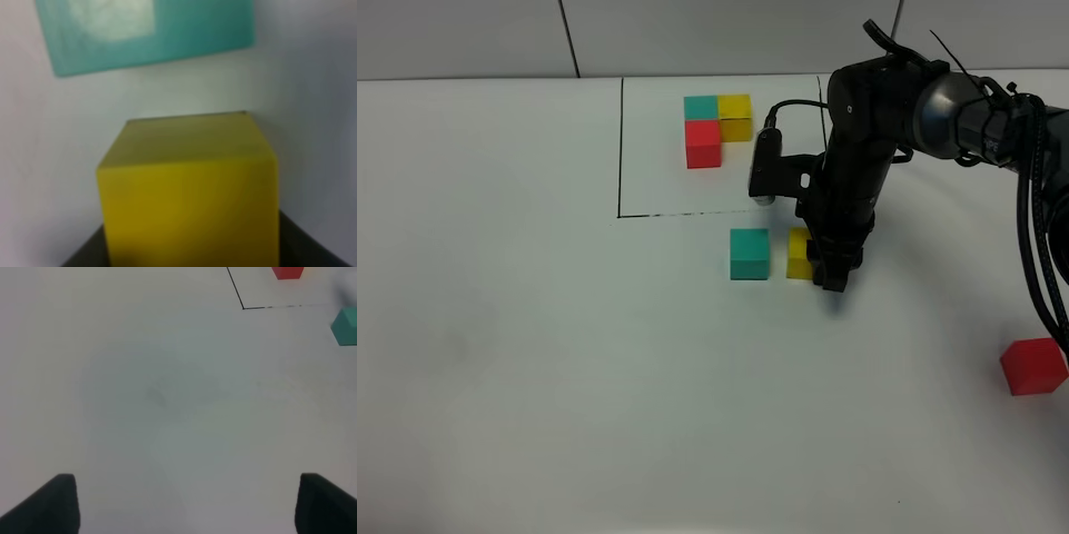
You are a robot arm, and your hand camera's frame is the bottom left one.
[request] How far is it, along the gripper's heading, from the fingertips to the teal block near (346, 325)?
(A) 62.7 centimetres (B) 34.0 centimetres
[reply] (B)
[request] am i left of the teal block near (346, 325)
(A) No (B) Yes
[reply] (B)
